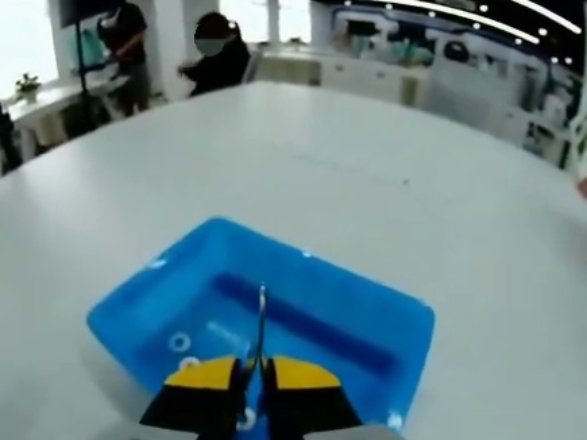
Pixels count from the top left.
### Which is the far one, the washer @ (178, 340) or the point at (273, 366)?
the washer @ (178, 340)

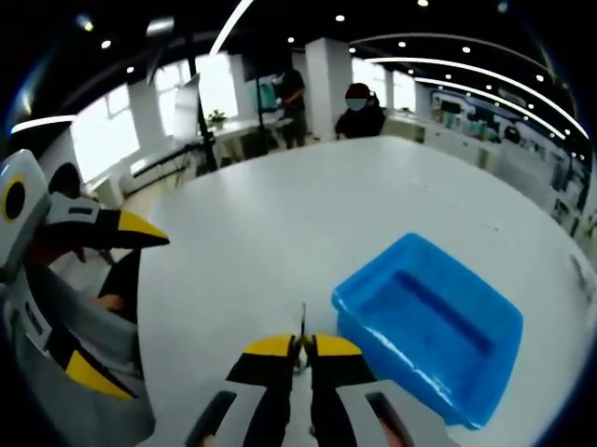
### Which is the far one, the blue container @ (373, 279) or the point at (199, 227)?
the point at (199, 227)

